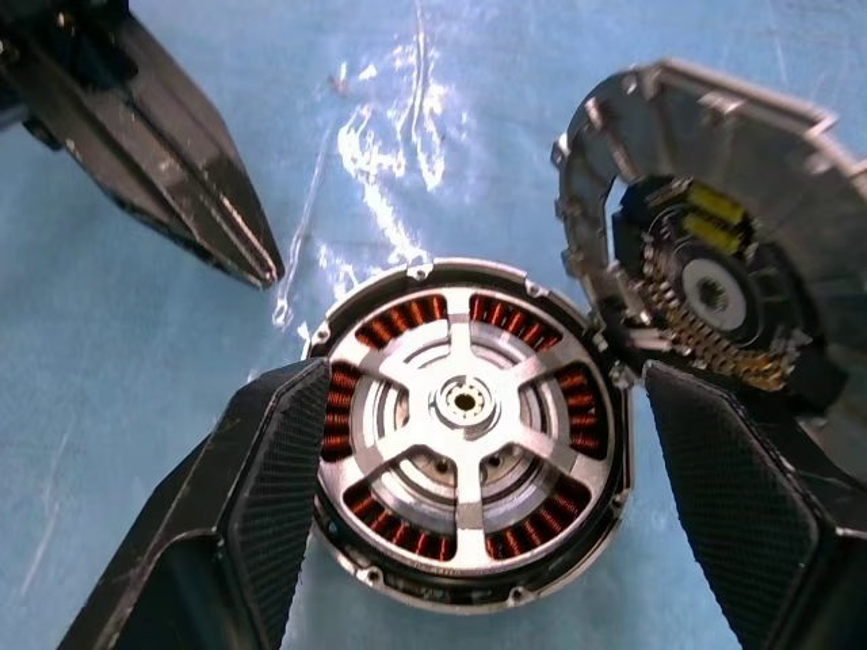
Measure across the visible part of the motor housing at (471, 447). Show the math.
Physical span ≈ 9.4 cm
Endpoints: (461, 259), (481, 612)
Span in pixels = √((481 − 461)² + (612 − 259)²) = 354 px
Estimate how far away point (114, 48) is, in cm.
11.8
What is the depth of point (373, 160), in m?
0.214
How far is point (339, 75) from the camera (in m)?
0.232
